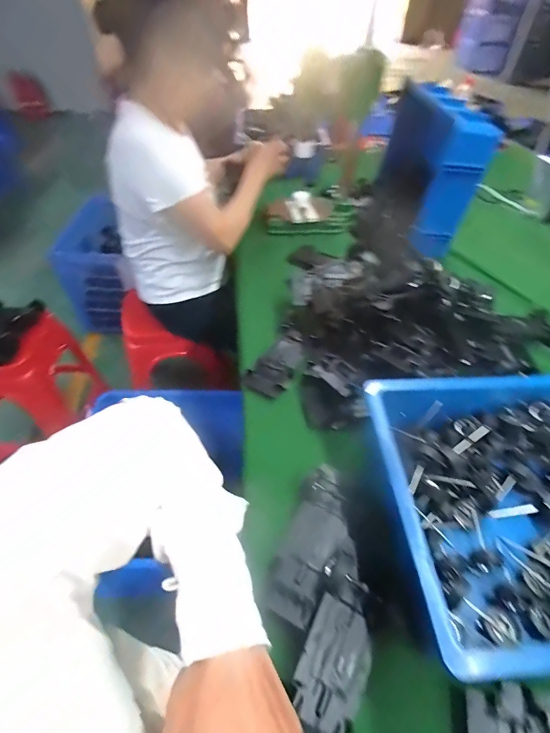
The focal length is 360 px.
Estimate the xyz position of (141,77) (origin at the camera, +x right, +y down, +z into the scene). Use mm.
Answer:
(-319, -691, 872)

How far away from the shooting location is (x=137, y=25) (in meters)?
0.812

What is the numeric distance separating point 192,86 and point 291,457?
1001mm

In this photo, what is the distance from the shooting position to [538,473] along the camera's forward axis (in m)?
0.509

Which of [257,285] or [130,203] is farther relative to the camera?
[257,285]

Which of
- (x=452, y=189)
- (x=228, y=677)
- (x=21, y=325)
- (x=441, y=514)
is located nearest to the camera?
(x=228, y=677)

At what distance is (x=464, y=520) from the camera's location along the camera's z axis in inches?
18.49

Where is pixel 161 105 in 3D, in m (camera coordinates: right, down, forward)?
(-0.297, -0.685, 0.956)

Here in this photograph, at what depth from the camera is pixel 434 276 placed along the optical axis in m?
0.612

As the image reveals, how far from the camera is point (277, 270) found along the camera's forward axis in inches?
43.52

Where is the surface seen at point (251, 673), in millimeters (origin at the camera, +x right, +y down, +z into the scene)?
(-15, 194, 230)

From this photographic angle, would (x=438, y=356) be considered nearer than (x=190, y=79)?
Yes

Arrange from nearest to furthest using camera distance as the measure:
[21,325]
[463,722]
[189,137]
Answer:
1. [463,722]
2. [189,137]
3. [21,325]

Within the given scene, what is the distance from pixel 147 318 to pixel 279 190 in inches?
25.09

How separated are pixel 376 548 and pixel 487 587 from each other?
0.128 meters

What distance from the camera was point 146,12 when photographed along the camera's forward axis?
79.9 centimetres

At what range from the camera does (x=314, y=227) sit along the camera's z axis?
103.5cm

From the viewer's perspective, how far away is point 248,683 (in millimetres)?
225

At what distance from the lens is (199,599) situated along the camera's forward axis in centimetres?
27.9

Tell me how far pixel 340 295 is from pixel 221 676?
0.556m

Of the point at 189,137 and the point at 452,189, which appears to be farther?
the point at 189,137

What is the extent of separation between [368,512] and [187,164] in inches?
35.46

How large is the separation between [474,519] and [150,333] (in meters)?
1.046
